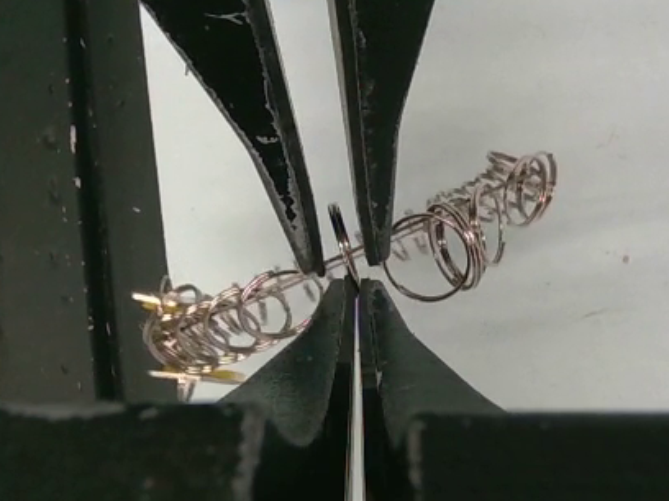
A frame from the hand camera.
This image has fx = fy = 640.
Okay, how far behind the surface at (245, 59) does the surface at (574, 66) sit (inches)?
9.9 inches.
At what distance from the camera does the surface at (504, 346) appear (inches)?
13.6 inches.
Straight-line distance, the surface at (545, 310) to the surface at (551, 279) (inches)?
0.7 inches.
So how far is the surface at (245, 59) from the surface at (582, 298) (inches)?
11.4 inches.
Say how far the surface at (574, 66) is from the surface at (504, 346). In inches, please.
6.6 inches.
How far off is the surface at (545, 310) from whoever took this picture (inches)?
13.7 inches.
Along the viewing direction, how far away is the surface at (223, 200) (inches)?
13.9 inches.
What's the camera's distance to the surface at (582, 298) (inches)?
13.7 inches.
